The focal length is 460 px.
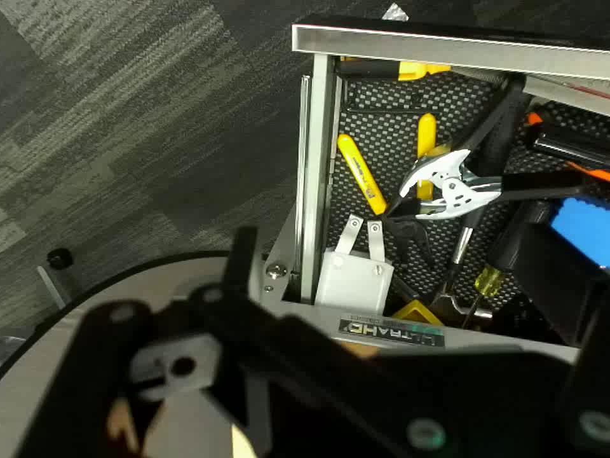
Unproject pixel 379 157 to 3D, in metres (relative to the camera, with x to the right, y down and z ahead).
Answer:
(0.066, -0.063, 0.405)

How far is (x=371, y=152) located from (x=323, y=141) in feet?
0.172

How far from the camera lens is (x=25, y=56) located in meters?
1.285

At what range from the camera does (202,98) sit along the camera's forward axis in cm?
123.4

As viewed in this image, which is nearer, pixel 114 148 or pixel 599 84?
pixel 599 84

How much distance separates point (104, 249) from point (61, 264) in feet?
0.582

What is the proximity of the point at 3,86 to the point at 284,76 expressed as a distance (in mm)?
828

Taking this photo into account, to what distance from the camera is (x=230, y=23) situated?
111.8 centimetres

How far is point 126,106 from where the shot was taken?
1297 millimetres

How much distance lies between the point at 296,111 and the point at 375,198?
823mm

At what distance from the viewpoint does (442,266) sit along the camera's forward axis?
44.1cm

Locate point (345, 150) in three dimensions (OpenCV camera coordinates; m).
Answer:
(0.036, -0.069, 0.403)

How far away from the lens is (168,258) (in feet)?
4.490

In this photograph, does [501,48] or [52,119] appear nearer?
[501,48]

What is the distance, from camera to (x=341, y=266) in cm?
44.4

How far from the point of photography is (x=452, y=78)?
356mm

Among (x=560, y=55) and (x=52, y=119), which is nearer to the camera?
(x=560, y=55)

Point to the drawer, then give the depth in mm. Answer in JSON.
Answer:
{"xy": [487, 54], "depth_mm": 300}
